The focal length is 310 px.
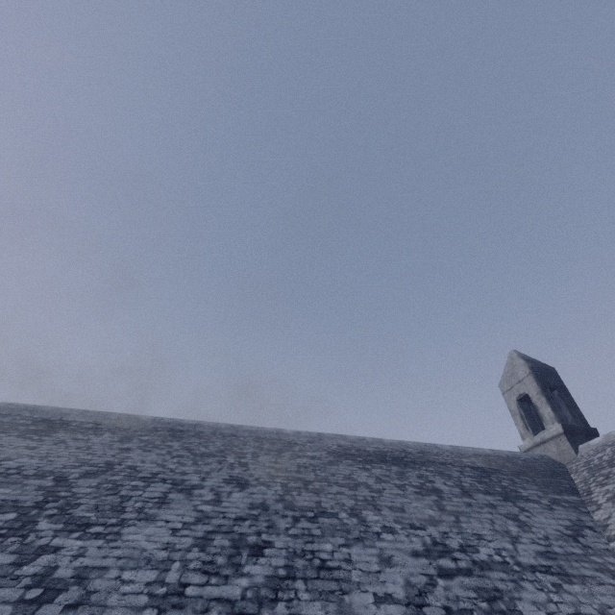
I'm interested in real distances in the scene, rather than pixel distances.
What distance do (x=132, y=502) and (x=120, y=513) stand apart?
0.31 meters

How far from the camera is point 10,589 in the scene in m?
3.38

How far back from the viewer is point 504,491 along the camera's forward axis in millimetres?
7055

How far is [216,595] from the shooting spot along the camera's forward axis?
11.9 ft

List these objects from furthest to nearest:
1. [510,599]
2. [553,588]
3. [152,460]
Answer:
[152,460]
[553,588]
[510,599]

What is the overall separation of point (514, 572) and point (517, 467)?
4746 millimetres

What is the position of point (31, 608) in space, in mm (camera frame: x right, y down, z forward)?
(-2883, 3144, 3209)

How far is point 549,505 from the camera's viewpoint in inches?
264

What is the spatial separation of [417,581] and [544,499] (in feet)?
15.5

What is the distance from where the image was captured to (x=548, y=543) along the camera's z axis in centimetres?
545

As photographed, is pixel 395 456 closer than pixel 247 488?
No

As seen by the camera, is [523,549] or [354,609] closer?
[354,609]

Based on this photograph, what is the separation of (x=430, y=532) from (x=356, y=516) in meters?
1.27

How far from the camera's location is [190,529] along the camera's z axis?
462 centimetres

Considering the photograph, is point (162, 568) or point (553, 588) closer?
point (162, 568)

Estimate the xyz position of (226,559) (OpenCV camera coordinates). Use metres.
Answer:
(-1.10, 3.40, 4.15)

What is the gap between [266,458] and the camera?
7250 millimetres

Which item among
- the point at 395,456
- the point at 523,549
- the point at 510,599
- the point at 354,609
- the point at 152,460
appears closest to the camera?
the point at 354,609

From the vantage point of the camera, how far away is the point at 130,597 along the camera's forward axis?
11.4ft

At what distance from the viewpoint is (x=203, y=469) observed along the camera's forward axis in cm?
642

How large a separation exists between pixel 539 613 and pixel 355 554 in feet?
7.92

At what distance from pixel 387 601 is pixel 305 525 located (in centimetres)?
157

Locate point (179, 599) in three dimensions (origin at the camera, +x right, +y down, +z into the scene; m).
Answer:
(-1.47, 3.35, 3.53)
